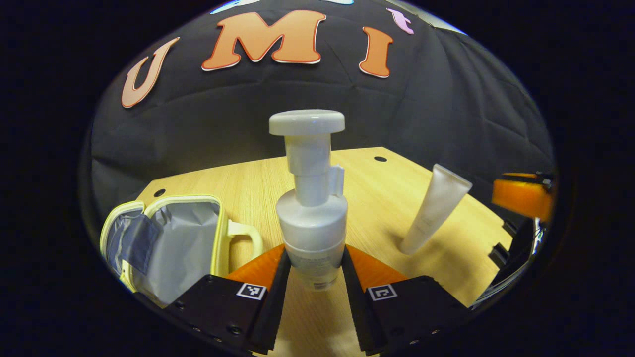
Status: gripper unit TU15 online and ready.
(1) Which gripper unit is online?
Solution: The gripper unit online is TU15.
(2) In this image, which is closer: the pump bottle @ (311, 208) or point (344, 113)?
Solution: The pump bottle @ (311, 208).
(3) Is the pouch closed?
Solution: No, it's open.
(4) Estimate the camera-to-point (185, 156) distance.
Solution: About 0.446 meters from the camera.
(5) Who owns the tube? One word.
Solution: Unknown
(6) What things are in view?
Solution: A white pump bottle, a white tube, an open pouch with yellow trim, a wooden table, a dark cloth with letters on it, and the gripper.
